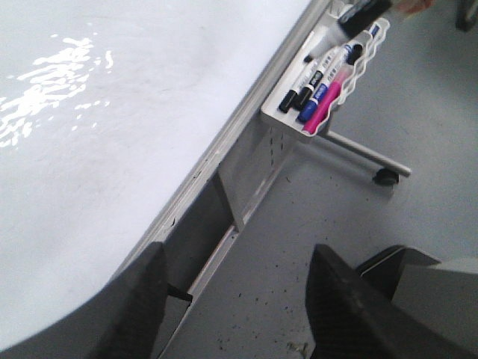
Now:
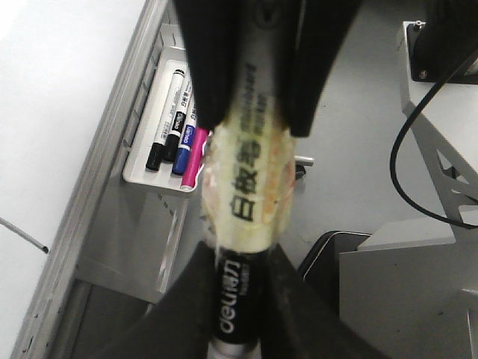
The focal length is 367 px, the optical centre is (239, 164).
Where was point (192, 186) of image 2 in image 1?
[311, 133]
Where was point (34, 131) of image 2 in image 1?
[240, 37]
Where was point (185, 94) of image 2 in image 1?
[328, 58]
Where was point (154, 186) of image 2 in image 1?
[281, 123]
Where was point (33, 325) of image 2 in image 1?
[203, 165]
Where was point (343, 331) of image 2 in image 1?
on the gripper
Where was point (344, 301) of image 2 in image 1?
[396, 305]
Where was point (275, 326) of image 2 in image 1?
on the gripper
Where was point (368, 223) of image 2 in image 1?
[445, 252]
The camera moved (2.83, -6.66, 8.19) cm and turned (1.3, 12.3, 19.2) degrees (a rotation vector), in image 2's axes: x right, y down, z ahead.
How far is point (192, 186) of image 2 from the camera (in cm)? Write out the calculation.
Same point in image 1: (311, 133)
Lens distortion: small
Without the rotation = (311, 133) rotated by (-1.3, -12.3, -19.2) degrees = (220, 133)
Shift in y = 133 − 186 = -53 px
Pixels from centre = 133 − 164 = -31 px
Depth = (focal length × move down − pixels from centre × move ahead) ÷ shift = (367 × (-6.66) − (-31) × 8.19) ÷ (-53) = (-2444.22 − (-253.89)) ÷ (-53) = -2190.33 ÷ (-53) = 41.3 cm
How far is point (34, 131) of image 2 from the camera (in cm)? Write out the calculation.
Same point in image 1: (240, 37)
Lens distortion: small
Without the rotation = (240, 37) rotated by (-1.3, -12.3, -19.2) degrees = (120, 62)
Shift in x = 120 − 34 = 86 px
Pixels from centre = 120 − 239 = -119 px
Depth = (focal length × move right − pixels from centre × move ahead) ÷ shift = (367 × 2.83 − (-119) × 8.19) ÷ 86 = (1038.61 − (-974.61)) ÷ 86 = 2013.22 ÷ 86 = 23.4 cm
